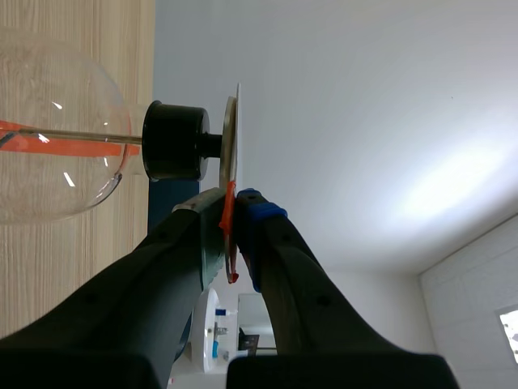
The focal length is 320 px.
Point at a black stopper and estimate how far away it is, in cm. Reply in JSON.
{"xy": [179, 143], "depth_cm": 14.2}
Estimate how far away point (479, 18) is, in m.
0.921
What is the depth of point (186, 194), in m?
0.627
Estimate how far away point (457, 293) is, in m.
2.366
